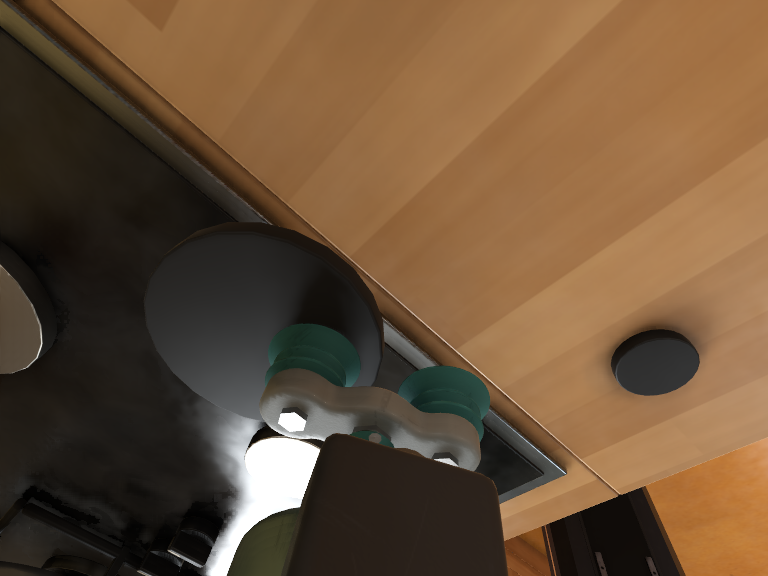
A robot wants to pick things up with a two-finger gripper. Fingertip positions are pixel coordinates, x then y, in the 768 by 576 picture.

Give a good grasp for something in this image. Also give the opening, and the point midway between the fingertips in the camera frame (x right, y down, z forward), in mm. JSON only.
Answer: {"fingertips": [[594, 383], [715, 333]], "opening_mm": 62, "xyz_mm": [142, 38, 226]}

